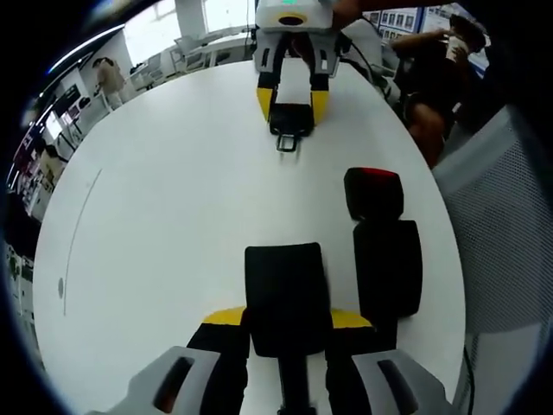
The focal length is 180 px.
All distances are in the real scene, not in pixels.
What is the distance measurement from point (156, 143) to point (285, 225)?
245 millimetres

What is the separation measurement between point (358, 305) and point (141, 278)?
202 millimetres

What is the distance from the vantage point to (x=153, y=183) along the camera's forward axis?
18.3 centimetres

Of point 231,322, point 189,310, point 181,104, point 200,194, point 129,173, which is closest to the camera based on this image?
point 231,322

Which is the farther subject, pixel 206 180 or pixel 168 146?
pixel 168 146

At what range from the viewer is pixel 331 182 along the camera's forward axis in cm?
17.5

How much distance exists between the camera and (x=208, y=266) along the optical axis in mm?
142

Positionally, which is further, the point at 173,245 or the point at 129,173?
the point at 129,173

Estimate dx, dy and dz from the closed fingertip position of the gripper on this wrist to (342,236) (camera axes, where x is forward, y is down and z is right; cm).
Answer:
(3.6, -4.4, 4.7)

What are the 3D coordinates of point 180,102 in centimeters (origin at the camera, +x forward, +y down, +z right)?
(28.1, -24.5, -21.8)

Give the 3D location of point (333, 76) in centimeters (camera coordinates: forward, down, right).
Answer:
(16.8, -17.5, 6.0)

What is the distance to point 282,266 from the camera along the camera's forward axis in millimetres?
108

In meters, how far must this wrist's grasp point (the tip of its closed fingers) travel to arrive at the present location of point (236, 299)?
0.044

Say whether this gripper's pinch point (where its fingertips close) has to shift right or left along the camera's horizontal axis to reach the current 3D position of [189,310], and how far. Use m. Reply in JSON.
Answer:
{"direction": "left", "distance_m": 0.083}

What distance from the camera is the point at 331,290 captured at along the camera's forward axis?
132 mm

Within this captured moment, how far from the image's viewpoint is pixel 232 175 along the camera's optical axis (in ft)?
0.595

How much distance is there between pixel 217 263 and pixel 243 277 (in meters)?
0.026

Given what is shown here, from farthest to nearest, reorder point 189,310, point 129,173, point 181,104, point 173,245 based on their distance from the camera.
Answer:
point 181,104, point 129,173, point 173,245, point 189,310

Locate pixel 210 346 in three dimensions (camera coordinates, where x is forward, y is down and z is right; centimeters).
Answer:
(6.1, 5.5, -3.2)

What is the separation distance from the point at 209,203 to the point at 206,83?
36.3 centimetres

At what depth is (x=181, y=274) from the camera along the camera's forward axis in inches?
5.46

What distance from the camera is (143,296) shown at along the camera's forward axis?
128mm

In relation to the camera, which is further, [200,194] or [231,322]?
[200,194]

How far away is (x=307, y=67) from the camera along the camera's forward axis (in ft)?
1.127

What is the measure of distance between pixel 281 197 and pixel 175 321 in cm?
15.0

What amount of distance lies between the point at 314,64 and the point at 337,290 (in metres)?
0.244

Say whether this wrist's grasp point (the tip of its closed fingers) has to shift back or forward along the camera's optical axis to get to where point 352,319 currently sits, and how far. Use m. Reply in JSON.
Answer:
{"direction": "back", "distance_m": 0.033}
